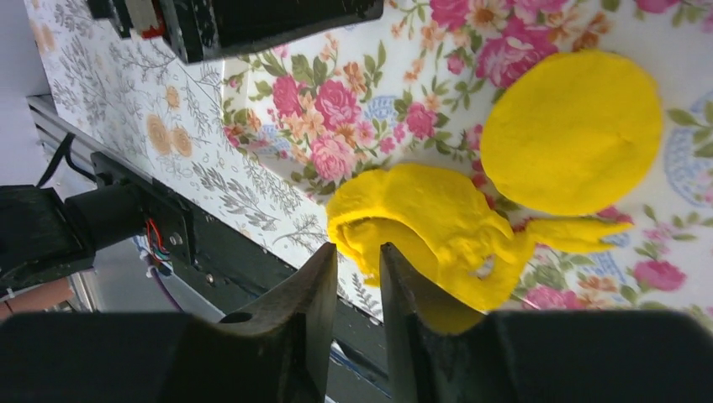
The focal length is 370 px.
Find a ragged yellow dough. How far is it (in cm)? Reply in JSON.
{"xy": [414, 206], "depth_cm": 17.9}
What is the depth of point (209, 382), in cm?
3.4
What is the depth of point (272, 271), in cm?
31.7
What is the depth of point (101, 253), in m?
0.606
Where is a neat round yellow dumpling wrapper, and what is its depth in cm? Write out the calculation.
Pixel: (573, 130)
Edges: (552, 213), (593, 51)
Apparent span = sqrt((593 - 552)**2 + (213 - 51)**2) = 167 px
Physical span ~ 6.4 cm
Distance from the camera = focal length * physical span / apparent span = 370 * 6.4 / 167 = 14.2 cm
